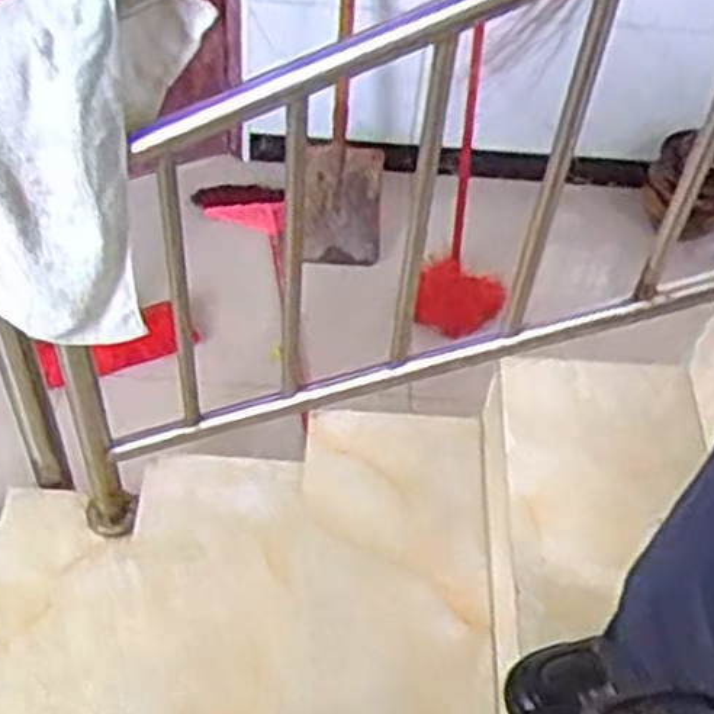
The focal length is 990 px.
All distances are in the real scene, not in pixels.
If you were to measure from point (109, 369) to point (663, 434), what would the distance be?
50.56 inches

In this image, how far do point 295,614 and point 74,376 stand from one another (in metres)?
0.431

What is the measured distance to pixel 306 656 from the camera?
1.213 m

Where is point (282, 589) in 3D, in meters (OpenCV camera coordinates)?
(-0.096, 0.300, 1.274)

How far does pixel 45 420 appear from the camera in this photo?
155.5cm

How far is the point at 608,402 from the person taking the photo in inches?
50.63

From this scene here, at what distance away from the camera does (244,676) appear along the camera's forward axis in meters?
1.272

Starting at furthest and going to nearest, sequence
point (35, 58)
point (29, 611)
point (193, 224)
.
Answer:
point (193, 224)
point (29, 611)
point (35, 58)

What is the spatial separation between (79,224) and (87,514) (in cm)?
68.9

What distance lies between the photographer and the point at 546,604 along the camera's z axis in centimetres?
111.5

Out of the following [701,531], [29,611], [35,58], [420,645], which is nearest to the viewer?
[701,531]

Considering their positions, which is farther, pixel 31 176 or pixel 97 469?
pixel 97 469

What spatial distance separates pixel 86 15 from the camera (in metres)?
0.886

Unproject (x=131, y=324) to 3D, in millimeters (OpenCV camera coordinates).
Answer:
(-283, -41, 1236)

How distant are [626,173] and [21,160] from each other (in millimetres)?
2039

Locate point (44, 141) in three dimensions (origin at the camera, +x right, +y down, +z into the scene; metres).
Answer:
(-0.317, -0.219, 0.996)

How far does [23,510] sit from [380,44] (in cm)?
103.6

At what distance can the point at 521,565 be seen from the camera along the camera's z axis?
1143 mm

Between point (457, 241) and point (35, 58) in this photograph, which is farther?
point (457, 241)

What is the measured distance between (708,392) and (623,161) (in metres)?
1.486

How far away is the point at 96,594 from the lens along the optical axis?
1.489 m

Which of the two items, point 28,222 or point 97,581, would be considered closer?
point 28,222

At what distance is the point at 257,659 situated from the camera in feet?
4.196
